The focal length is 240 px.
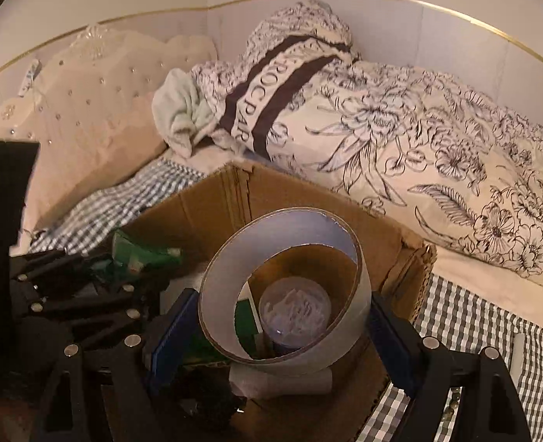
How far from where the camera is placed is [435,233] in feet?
1.094

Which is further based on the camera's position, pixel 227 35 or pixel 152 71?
pixel 227 35

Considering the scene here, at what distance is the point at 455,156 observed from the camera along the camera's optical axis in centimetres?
30.7

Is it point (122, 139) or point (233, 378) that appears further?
point (122, 139)

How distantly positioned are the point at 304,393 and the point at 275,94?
45.8 centimetres

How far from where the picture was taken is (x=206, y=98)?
0.494 m

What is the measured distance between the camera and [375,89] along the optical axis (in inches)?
15.27

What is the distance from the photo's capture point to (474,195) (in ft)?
0.966

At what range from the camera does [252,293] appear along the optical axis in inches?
8.64

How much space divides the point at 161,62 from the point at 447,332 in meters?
1.605

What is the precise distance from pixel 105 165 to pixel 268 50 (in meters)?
0.451

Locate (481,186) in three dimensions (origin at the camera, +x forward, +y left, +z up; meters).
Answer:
(0.293, -0.362, 0.064)

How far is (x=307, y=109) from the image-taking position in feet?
1.272

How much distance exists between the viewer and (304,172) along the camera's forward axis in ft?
1.386

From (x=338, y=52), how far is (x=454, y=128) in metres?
0.354

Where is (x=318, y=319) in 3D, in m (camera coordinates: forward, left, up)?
(0.190, -0.040, -0.084)

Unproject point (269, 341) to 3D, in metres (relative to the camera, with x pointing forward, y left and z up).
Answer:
(0.195, 0.003, -0.106)

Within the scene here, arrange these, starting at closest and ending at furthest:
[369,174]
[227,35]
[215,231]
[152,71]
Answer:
[215,231], [369,174], [152,71], [227,35]

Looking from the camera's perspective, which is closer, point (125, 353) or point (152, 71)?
point (125, 353)

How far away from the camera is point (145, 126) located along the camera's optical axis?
22.03 inches

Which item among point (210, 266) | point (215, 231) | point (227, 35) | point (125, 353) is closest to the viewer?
point (125, 353)

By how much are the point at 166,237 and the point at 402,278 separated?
234 mm

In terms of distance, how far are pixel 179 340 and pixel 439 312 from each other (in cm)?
34.1
